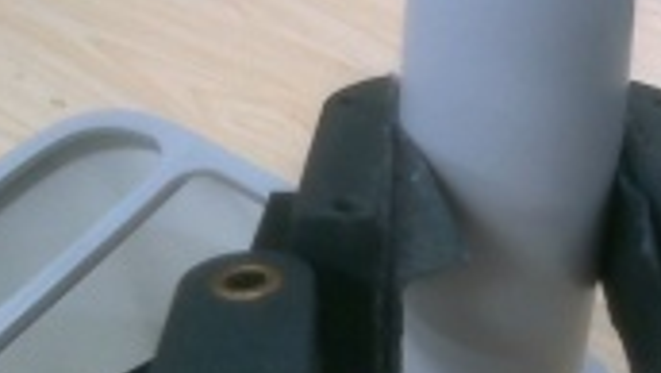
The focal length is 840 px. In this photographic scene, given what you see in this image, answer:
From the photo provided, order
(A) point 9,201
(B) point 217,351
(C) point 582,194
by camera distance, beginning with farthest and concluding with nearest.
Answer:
(A) point 9,201, (C) point 582,194, (B) point 217,351

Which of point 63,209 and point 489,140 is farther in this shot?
point 63,209

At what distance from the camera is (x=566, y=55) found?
77mm

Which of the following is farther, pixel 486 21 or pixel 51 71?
pixel 51 71

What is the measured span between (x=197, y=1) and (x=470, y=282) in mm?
360

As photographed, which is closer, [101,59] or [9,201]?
[9,201]

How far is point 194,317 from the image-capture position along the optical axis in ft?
0.223

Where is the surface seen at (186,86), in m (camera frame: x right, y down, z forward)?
(-0.064, -0.046, 0.384)

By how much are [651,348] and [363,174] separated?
3.2 centimetres

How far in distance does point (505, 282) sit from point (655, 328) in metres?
0.017

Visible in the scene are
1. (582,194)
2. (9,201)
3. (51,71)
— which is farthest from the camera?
(51,71)

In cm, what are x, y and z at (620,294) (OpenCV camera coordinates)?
(3.1, 1.1, 8.7)

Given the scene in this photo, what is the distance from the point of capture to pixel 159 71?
393mm

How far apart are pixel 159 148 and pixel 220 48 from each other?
0.676 ft

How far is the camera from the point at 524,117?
0.263 feet

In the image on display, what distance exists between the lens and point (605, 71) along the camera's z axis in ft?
0.262

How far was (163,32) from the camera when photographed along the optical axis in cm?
41.2

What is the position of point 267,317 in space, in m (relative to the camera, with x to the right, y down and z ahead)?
(-0.005, 0.010, 0.067)

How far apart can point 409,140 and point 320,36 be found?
31.1 cm

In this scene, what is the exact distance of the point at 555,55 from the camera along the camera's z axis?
77mm

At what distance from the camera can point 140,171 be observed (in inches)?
8.10

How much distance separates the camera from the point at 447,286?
9.2cm
